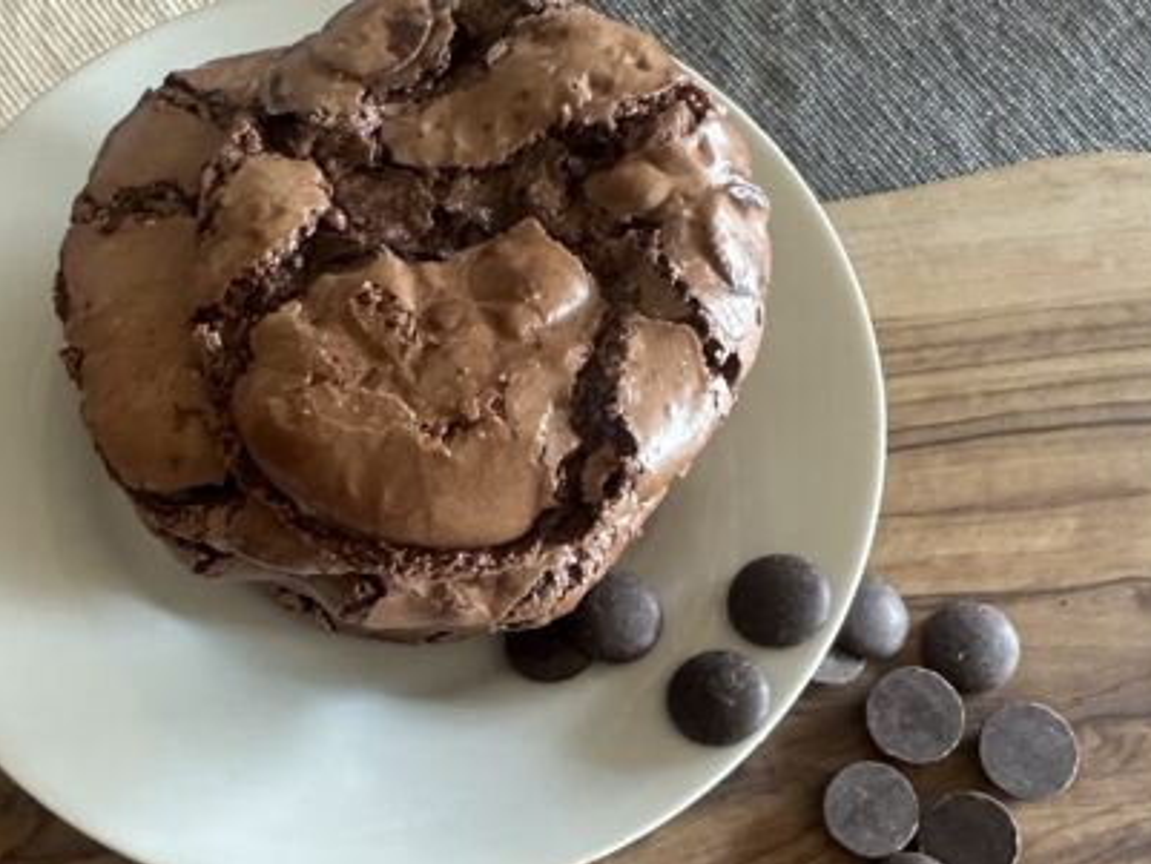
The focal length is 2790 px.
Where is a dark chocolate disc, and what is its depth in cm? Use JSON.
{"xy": [914, 716], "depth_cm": 49.4}
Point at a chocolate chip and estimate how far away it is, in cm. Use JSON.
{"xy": [719, 698], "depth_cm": 46.5}
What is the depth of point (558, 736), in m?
0.470
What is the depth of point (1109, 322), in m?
0.522
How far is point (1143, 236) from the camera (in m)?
0.527
